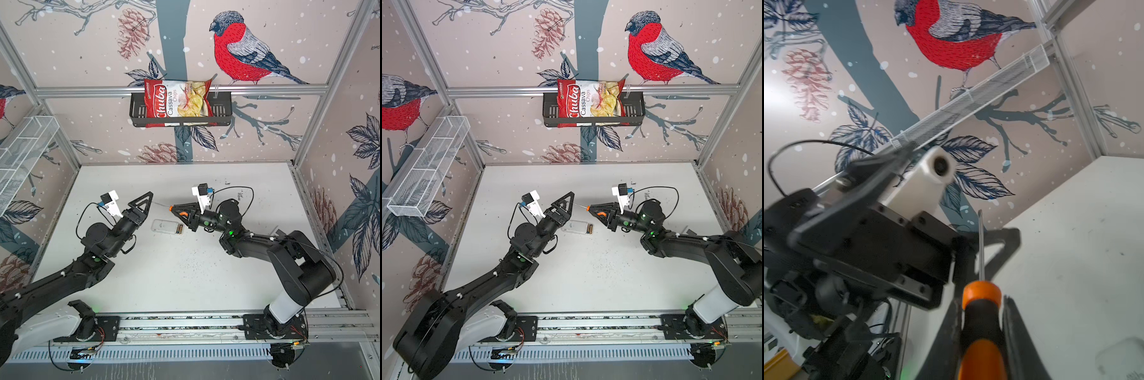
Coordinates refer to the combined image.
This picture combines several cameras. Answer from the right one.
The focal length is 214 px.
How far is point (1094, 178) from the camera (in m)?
0.597
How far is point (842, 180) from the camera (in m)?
0.148
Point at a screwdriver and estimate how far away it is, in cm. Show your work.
Location: (981, 293)
Opposite edges: (963, 294), (1001, 294)
Apparent span = 1001 - 963 = 38 px
Physical span ~ 1.7 cm
Distance = focal length * physical span / apparent span = 214 * 1.7 / 38 = 9.6 cm
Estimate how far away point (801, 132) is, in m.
0.573
